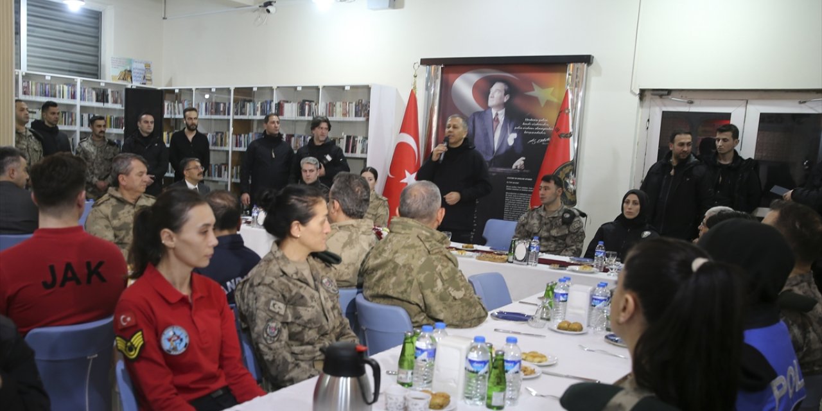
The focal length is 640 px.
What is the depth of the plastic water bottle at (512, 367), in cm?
203.9
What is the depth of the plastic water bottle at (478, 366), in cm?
200.0
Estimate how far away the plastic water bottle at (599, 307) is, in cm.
309.2
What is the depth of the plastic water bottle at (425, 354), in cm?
209.8
